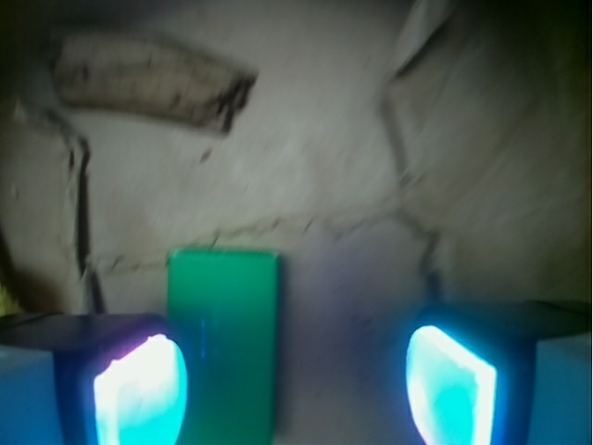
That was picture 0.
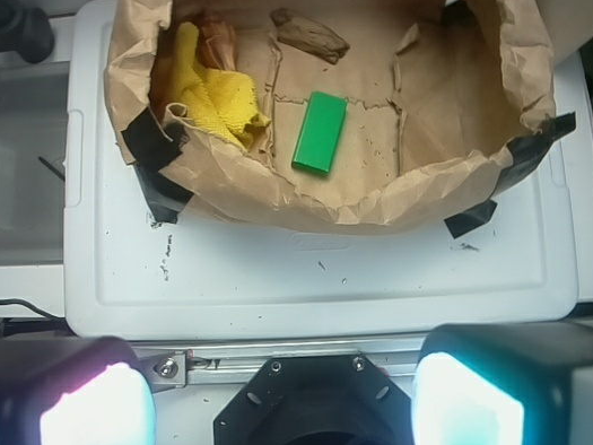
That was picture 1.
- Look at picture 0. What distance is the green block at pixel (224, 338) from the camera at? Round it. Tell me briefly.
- 8 cm, roughly.
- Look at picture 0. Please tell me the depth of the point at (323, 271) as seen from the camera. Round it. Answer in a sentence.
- That's 9 cm.
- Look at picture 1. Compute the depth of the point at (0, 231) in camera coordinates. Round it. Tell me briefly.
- Close to 29 cm.
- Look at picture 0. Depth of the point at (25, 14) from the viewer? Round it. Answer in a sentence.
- Its depth is about 9 cm.
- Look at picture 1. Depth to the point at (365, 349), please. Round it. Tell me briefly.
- 28 cm.
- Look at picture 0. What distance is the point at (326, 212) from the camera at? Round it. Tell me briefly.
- Approximately 9 cm.
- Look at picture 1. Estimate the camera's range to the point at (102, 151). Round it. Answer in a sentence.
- I'd estimate 29 cm.
